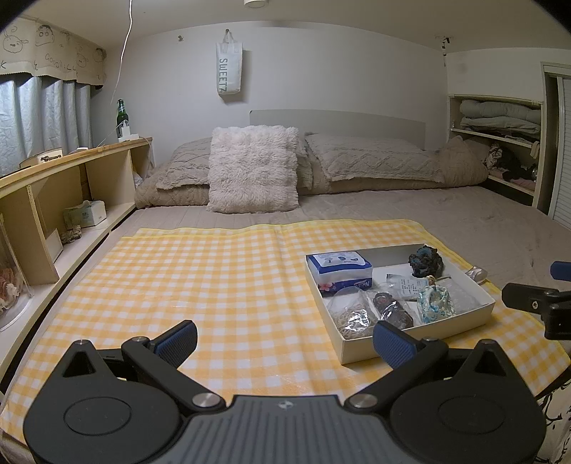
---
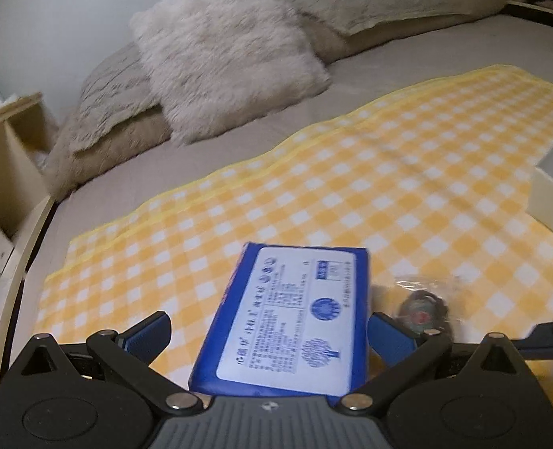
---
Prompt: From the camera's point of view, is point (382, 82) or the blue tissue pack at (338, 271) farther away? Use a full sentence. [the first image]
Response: Between the blue tissue pack at (338, 271) and point (382, 82), the one lying at greater depth is point (382, 82).

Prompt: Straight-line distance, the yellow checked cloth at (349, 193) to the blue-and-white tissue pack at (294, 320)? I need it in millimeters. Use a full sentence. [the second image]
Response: A string stretched from the yellow checked cloth at (349, 193) to the blue-and-white tissue pack at (294, 320) would measure 197 mm.

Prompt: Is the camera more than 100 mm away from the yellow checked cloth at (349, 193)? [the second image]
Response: yes

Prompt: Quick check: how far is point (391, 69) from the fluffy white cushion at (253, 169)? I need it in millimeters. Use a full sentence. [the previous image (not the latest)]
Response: The 3D distance between point (391, 69) and the fluffy white cushion at (253, 169) comes to 1197 mm.

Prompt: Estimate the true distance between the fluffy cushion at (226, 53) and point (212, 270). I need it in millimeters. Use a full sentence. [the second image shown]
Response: Going straight from the fluffy cushion at (226, 53) to point (212, 270) covers 443 mm.

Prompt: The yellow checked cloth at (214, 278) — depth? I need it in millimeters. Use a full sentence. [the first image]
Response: In camera coordinates, the yellow checked cloth at (214, 278) has a depth of 590 mm.

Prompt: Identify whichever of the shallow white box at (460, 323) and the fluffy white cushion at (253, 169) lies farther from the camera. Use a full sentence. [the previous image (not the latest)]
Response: Measured from the camera, the farther of the shallow white box at (460, 323) and the fluffy white cushion at (253, 169) is the fluffy white cushion.

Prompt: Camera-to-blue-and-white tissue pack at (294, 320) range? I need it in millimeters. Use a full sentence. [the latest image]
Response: The blue-and-white tissue pack at (294, 320) lies at roughly 148 mm from the camera.

